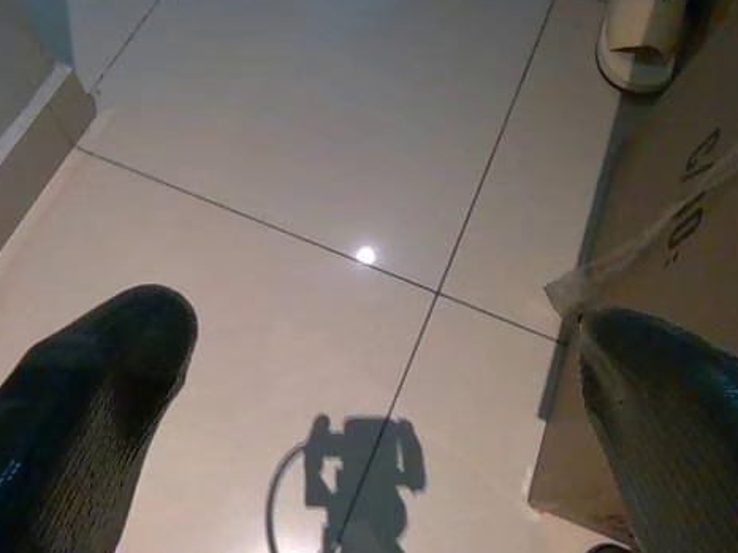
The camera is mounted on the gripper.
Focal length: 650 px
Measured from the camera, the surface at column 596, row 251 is 816 mm away.
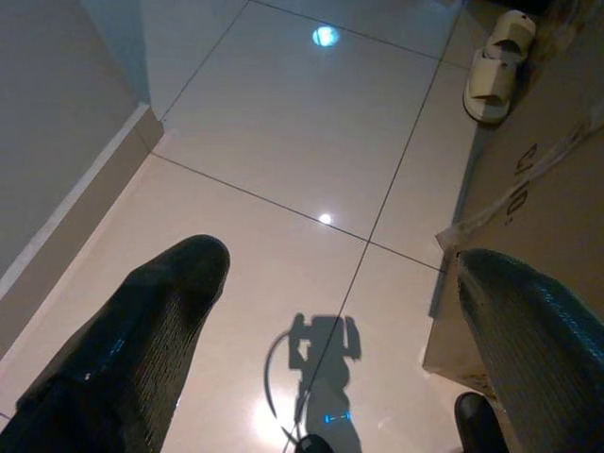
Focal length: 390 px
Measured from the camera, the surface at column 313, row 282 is 776 mm away.
